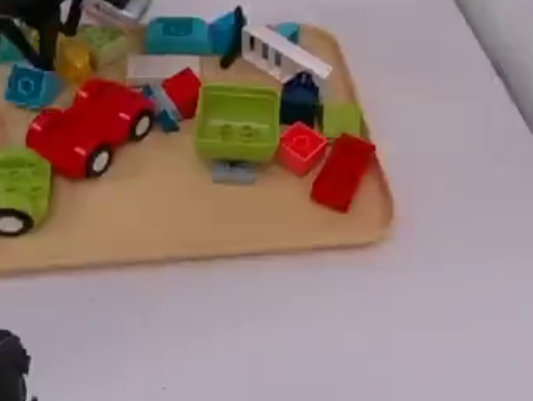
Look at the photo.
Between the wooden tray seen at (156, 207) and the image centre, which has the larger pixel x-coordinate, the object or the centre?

the centre

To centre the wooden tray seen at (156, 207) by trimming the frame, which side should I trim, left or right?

right

